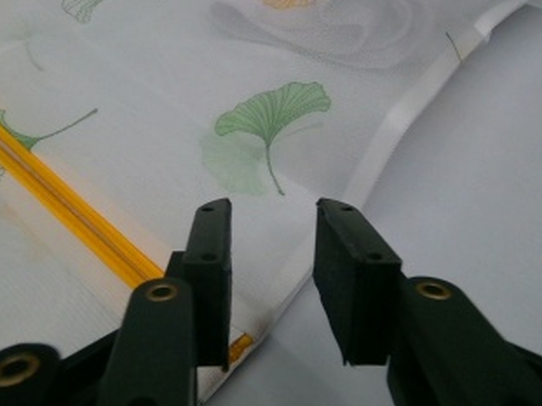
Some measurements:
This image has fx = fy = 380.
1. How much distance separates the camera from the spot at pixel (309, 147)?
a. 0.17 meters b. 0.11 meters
a
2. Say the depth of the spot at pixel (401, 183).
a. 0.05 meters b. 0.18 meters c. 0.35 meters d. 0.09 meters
b
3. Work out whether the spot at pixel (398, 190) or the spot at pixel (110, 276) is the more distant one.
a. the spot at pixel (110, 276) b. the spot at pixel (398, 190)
b
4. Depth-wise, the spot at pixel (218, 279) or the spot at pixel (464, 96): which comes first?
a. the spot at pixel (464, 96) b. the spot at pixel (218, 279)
b
